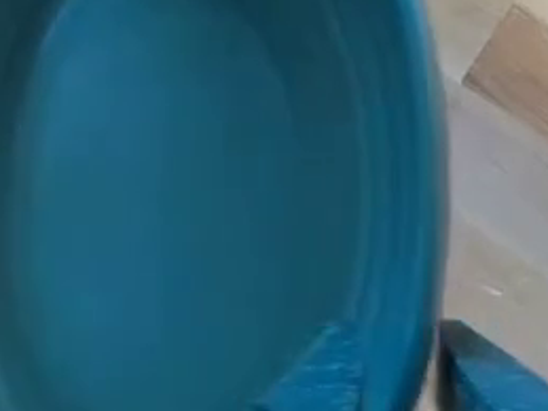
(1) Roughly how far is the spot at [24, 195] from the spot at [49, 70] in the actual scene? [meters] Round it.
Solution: 0.04 m
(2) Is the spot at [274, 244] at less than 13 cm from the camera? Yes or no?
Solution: no
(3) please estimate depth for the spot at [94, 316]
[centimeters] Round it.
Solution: 20 cm
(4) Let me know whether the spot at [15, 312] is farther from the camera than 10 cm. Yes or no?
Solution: yes
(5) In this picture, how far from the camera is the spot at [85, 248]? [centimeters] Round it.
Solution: 20 cm
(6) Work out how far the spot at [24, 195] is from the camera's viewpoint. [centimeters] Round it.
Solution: 21 cm
